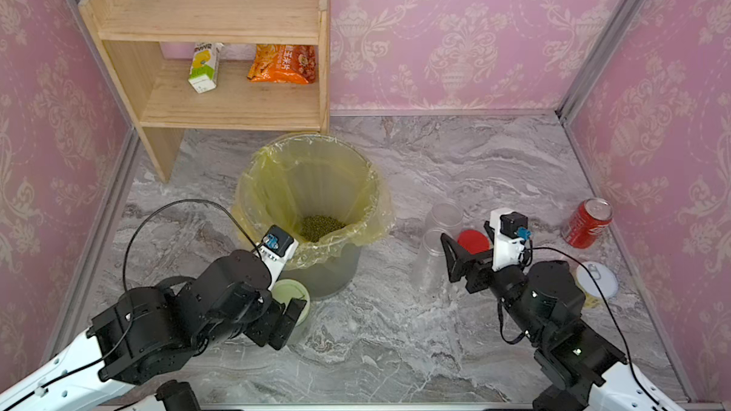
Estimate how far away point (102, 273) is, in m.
0.951
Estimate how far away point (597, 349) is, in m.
0.588
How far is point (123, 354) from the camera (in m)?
0.430
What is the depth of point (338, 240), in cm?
68.9
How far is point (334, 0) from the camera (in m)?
0.987
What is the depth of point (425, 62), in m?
1.131
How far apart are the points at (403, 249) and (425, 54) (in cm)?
47.7
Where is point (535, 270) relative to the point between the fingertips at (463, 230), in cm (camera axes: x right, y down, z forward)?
4.1, 2.4, -18.3
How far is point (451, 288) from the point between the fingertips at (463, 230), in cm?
19.3
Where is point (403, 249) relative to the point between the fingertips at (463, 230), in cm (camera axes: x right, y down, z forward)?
-7.1, 7.3, 18.7
